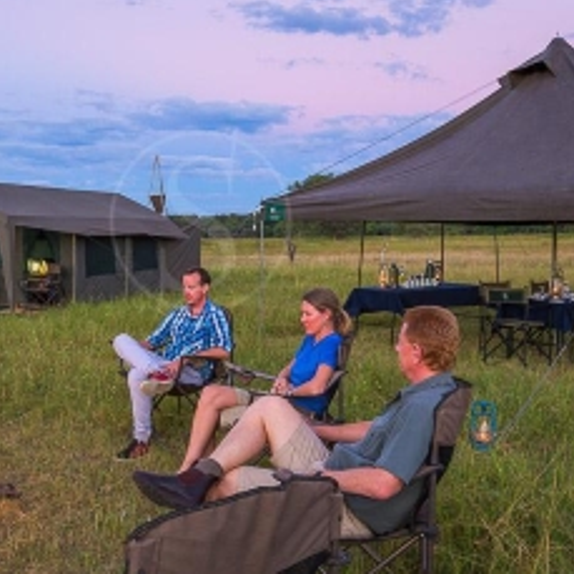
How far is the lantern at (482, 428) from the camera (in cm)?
446.5
